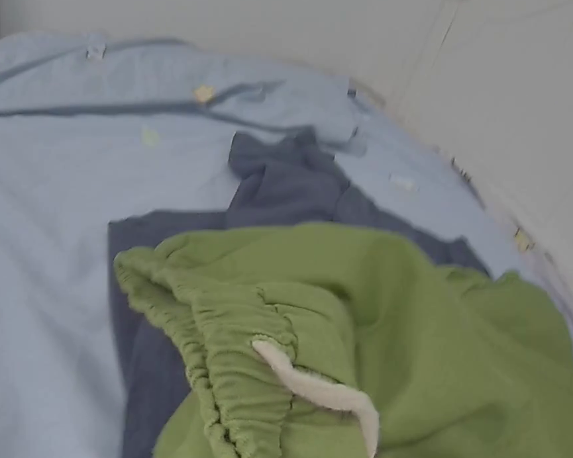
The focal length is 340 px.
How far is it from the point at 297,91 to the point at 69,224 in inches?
17.06

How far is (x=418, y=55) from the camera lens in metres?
0.928

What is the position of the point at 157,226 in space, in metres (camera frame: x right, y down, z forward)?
(-0.099, -0.004, 0.257)

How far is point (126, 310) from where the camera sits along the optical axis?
0.614 feet

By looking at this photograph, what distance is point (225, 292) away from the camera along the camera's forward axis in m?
0.129

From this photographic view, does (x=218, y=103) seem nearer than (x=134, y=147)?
No

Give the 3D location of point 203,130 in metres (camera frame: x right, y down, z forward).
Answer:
(-0.111, -0.138, 0.472)

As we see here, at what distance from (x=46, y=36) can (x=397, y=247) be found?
0.786 meters

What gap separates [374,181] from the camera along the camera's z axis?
50.2cm

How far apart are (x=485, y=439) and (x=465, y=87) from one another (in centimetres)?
80.2

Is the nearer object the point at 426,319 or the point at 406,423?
the point at 406,423

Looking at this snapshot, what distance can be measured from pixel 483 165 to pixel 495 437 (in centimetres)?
64.9

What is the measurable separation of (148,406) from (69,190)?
225mm

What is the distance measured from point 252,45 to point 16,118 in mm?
1129

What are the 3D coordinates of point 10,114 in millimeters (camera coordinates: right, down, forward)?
(-368, -181, 390)

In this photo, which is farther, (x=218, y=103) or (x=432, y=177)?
(x=432, y=177)

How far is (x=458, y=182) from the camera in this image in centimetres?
63.6

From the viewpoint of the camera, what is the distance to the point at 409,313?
153 millimetres

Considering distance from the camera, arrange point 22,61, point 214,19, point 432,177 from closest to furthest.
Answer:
point 22,61 → point 432,177 → point 214,19

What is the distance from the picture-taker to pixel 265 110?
527 millimetres

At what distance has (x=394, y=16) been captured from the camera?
47.62 inches

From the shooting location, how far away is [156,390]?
5.88 inches

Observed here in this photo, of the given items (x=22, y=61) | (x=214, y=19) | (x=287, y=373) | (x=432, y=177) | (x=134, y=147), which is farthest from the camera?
(x=214, y=19)
